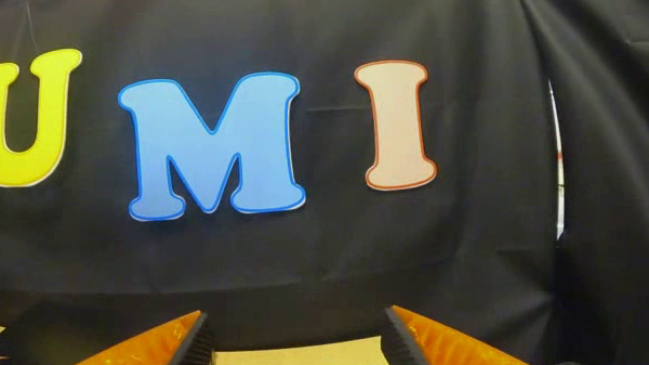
How far is pixel (424, 126) from me, looking through this camera?
A: 66.4 centimetres B: 39.0 centimetres C: 13.5 centimetres D: 23.0 centimetres
Answer:
A: 66.4 centimetres
At what distance from the camera does pixel (516, 341) appear?
A: 31.6 centimetres B: 15.2 centimetres C: 65.7 centimetres D: 136.7 centimetres
Answer:
C: 65.7 centimetres
Depth reading at pixel (64, 305)?
A: 51.4 centimetres B: 147.9 centimetres C: 250.9 centimetres D: 87.2 centimetres
Answer:
A: 51.4 centimetres
